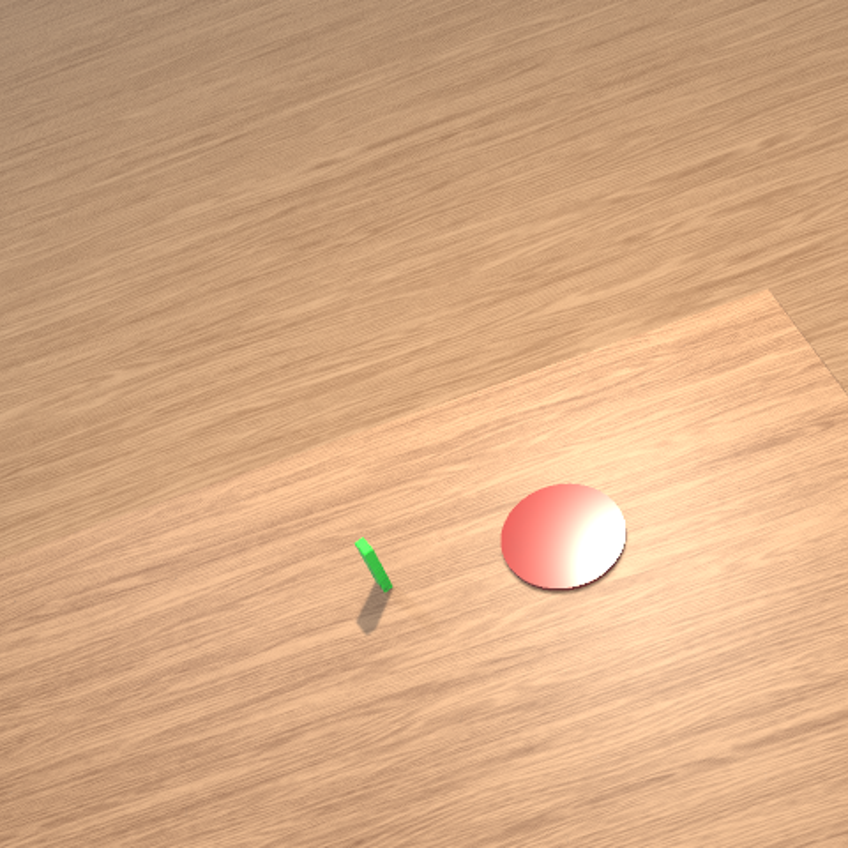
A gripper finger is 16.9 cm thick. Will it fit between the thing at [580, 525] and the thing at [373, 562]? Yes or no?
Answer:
no
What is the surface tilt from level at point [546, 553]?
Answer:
0 deg
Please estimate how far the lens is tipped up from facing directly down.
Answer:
44 deg
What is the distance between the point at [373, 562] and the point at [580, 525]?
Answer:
16.3 cm
